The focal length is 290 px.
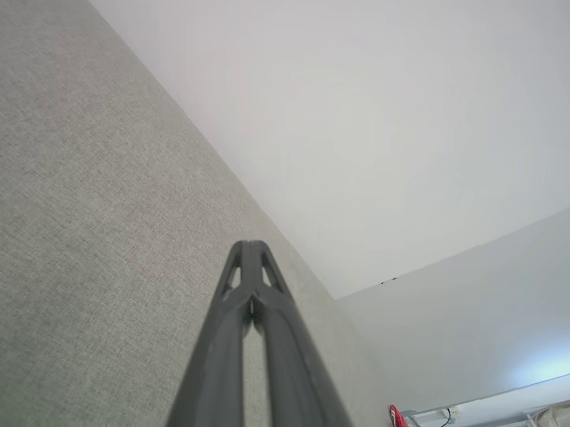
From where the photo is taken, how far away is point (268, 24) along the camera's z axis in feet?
1.625

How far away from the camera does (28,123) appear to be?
17.1 centimetres

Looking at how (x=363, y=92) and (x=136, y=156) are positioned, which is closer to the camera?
(x=136, y=156)

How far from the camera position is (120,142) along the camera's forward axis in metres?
0.241

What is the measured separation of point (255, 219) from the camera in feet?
1.379

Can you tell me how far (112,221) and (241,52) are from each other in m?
0.445

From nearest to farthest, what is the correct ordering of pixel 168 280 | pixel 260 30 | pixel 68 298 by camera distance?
pixel 68 298 → pixel 168 280 → pixel 260 30

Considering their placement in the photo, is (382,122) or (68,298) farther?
(382,122)

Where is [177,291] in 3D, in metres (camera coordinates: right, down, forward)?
(-0.083, 0.061, 0.220)

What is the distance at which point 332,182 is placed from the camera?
2.233ft

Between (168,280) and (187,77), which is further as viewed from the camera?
(187,77)

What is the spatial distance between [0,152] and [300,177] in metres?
0.562

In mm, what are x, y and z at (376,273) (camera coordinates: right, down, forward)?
(251, 167, 855)

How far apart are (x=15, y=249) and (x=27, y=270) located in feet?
0.042

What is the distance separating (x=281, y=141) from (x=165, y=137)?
0.339m

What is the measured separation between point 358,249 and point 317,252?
0.351 feet

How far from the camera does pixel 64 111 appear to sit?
0.202 metres

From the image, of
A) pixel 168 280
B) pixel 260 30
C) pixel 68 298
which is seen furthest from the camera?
pixel 260 30

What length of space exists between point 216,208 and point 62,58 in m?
0.204

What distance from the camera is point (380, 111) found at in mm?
588

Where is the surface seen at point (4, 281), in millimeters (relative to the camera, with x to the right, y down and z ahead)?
(-140, 35, 128)

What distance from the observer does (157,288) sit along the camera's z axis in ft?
0.671

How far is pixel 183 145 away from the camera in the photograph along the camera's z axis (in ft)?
1.117
